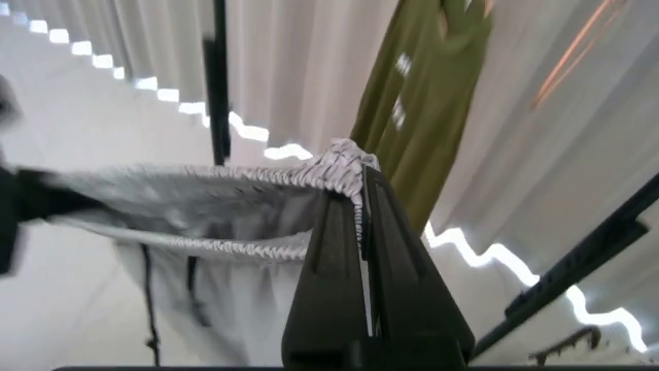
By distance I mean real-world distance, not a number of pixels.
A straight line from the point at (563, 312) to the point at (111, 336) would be 144 cm long.
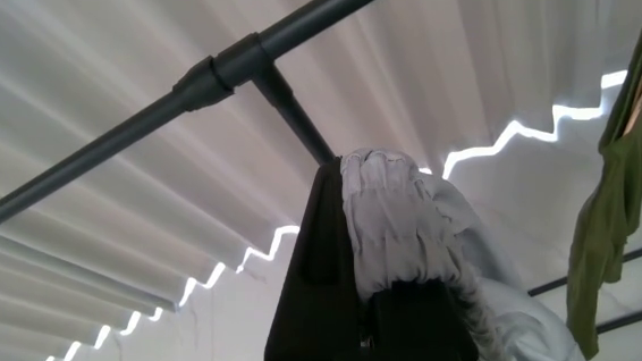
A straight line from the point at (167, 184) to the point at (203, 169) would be 13 cm long.
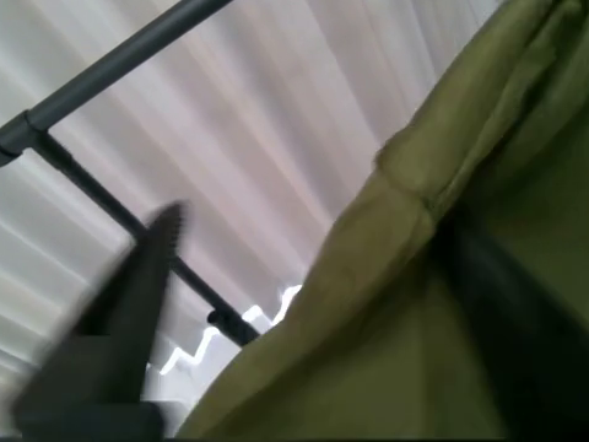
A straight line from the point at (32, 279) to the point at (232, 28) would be 102 cm long.
